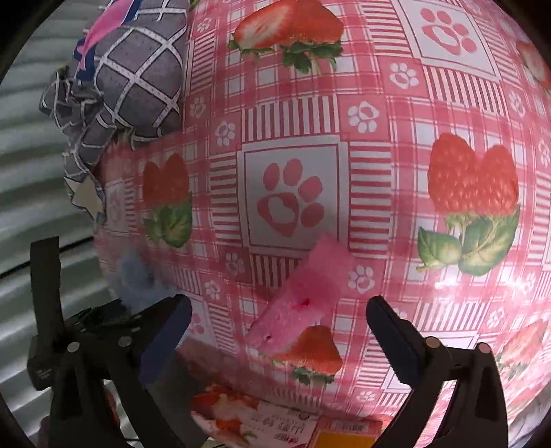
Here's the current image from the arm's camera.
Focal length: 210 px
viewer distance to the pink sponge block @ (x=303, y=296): 9cm
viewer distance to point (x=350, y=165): 11cm
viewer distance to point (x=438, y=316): 11cm
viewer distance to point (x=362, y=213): 11cm
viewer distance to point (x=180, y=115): 14cm
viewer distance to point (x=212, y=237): 16cm
